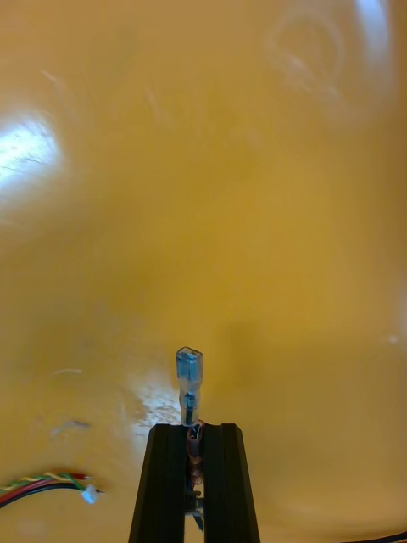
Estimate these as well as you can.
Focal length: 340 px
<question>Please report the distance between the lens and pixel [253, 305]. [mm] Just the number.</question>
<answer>103</answer>
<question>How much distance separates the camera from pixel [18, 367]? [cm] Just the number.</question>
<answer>11.7</answer>
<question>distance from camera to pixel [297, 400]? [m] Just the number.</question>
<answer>0.114</answer>
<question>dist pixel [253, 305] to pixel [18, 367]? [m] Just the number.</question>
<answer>0.085</answer>
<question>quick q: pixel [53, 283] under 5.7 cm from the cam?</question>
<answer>no</answer>
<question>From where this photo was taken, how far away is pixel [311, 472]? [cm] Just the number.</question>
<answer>12.4</answer>
